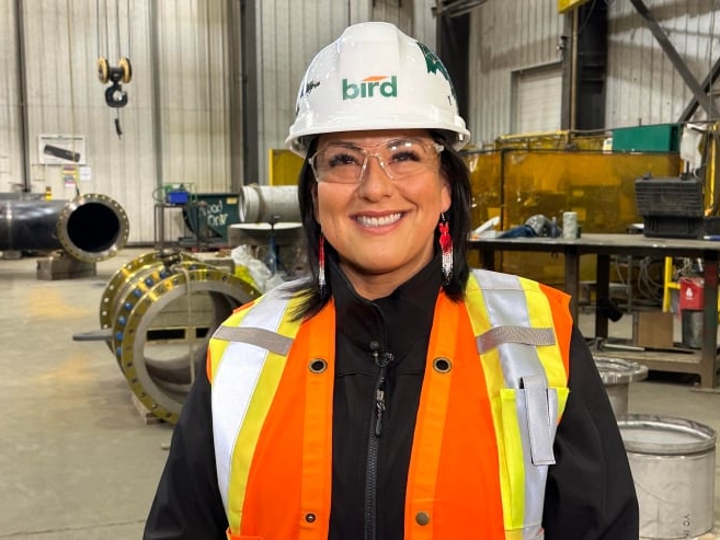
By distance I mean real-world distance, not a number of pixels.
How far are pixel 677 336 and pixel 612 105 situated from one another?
6019 millimetres

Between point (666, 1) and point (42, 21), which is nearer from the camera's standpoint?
point (666, 1)

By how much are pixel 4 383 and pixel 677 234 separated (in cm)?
513

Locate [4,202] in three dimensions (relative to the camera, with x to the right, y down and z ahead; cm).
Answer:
(-489, -93, 1128)

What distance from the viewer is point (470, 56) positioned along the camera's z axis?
646 inches

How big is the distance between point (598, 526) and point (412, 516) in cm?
28

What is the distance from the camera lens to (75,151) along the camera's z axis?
16.7 meters

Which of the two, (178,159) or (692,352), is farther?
(178,159)

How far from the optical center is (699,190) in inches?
235

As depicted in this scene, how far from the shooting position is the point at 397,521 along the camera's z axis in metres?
1.24

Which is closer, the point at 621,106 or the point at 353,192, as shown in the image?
the point at 353,192

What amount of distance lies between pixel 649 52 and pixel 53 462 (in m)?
10.1

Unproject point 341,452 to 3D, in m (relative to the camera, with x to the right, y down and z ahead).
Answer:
(-0.03, 0.28, 1.26)

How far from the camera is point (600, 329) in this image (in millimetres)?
6732

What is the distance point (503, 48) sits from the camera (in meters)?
15.2

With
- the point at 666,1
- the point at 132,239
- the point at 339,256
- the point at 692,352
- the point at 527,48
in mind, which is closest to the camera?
the point at 339,256

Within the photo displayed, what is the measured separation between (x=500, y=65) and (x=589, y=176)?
725 centimetres

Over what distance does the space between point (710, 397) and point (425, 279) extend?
488cm

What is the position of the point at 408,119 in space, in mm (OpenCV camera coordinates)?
(81, -253, 1371)

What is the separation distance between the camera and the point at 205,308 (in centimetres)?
516

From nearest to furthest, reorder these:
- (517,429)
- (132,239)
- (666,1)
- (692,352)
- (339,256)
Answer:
(517,429), (339,256), (692,352), (666,1), (132,239)

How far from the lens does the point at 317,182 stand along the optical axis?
1456 millimetres

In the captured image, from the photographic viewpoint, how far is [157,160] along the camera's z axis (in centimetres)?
1714
